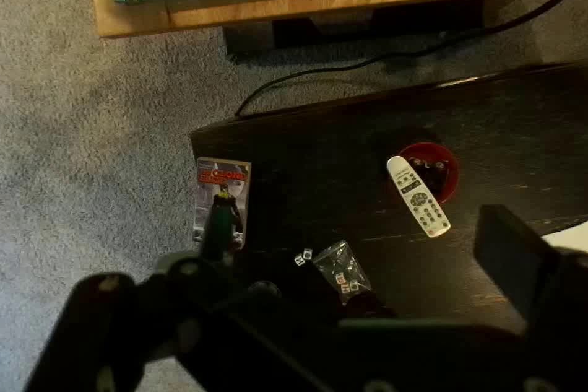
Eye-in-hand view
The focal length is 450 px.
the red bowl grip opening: 0.067 m
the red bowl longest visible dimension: 0.106 m
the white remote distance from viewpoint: 0.781 m
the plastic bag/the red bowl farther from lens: the plastic bag
